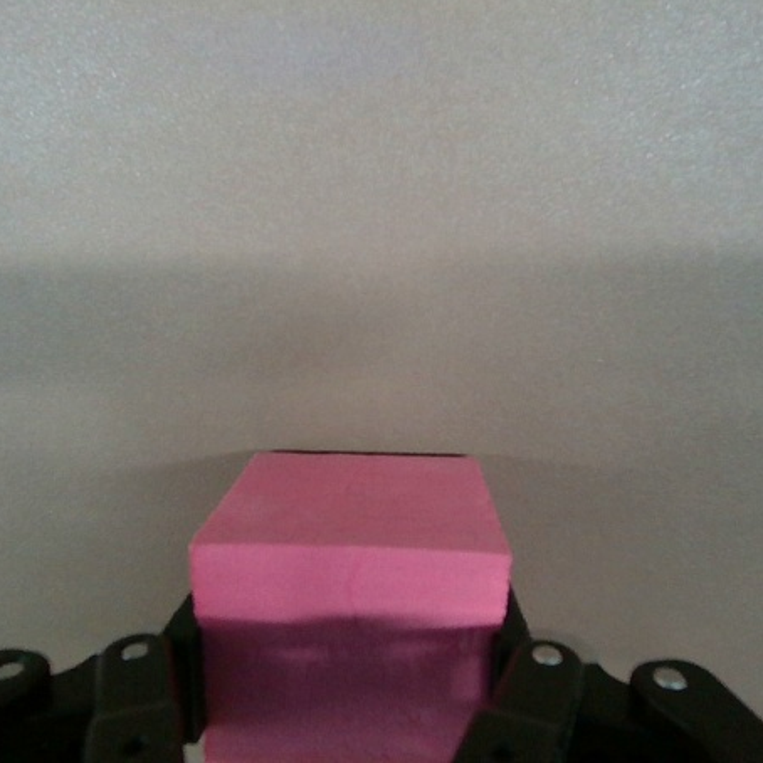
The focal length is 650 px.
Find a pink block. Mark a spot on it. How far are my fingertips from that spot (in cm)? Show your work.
Where the fingertips would meet: at (357, 613), depth ~ 16.4 cm
Pink block: at (350, 573), depth ~ 12.1 cm
Forward = object depth - fingertip depth = 12.1 - 16.4 = -4.3 cm
Right of the fingertips ~ 0.1 cm
Down from the fingertips ~ -2.4 cm
Straight-line distance = sqrt(forward**2 + right**2 + down**2) = sqrt((-4.3)**2 + 0.1**2 + (-2.4)**2) = 4.9 cm
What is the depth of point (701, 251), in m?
0.165
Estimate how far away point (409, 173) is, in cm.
16.1
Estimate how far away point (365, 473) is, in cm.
16.0
